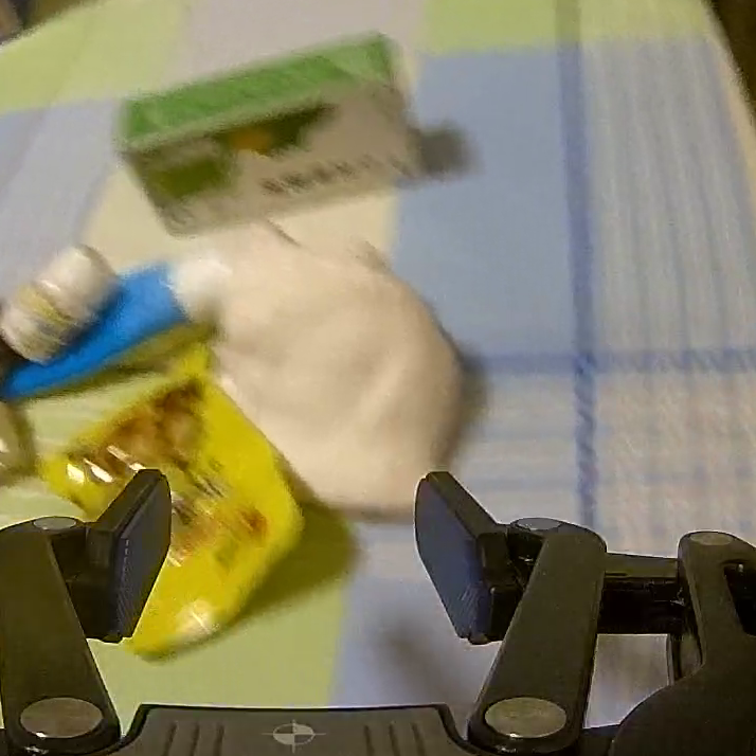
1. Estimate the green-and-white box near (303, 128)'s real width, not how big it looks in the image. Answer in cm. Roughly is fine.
6 cm
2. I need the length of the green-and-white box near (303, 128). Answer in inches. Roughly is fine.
4 in
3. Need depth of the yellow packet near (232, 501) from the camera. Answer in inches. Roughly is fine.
10 in
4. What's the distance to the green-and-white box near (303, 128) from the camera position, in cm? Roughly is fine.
30 cm
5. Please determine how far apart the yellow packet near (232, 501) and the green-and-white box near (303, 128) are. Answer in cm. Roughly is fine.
14 cm
